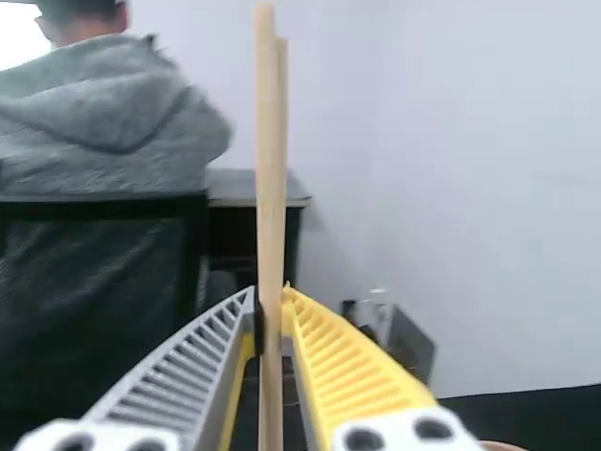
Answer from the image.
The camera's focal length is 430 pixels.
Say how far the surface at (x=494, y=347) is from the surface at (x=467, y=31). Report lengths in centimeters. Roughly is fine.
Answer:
Straight line: 84 centimeters.
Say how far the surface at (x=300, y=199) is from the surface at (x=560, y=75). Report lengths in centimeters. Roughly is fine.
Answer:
Straight line: 102 centimeters.
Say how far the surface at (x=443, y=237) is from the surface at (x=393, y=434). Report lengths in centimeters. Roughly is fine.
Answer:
Straight line: 135 centimeters.
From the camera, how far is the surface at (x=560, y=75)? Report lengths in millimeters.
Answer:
Approximately 927 millimeters.
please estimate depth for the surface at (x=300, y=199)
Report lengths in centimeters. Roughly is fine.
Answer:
The surface at (x=300, y=199) sits about 176 centimeters away.
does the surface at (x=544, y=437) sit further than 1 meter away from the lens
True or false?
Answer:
false
